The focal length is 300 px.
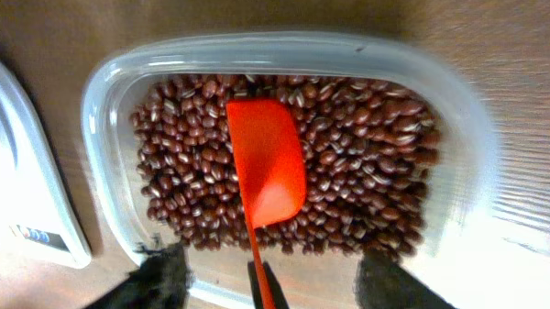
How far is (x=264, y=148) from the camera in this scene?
11.6cm

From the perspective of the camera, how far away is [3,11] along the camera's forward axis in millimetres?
225

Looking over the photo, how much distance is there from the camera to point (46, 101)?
0.245 m

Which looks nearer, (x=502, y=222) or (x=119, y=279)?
(x=502, y=222)

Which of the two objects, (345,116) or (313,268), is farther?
(313,268)

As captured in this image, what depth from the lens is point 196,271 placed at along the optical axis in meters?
0.154

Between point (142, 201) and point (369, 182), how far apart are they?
114 millimetres

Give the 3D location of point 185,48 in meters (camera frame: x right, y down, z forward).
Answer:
(-0.031, -0.037, 0.103)

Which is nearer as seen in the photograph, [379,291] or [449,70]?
[379,291]

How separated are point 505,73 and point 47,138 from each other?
334 millimetres

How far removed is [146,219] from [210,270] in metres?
0.044

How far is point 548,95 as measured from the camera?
0.132 meters

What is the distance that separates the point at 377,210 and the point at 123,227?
0.126m

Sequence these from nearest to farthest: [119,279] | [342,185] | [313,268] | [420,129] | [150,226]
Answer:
[420,129], [342,185], [150,226], [313,268], [119,279]

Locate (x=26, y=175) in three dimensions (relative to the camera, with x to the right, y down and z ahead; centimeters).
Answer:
(-21.0, 1.8, 25.0)

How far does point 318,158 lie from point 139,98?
0.286 feet

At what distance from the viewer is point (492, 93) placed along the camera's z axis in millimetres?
138

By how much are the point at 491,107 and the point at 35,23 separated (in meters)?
0.302

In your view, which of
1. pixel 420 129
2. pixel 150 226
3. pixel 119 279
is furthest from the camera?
pixel 119 279

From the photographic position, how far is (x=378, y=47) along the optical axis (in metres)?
0.081

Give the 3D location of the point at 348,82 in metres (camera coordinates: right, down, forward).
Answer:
(0.029, -0.029, 0.117)

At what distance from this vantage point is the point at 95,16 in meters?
0.199

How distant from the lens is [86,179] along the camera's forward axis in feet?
0.867
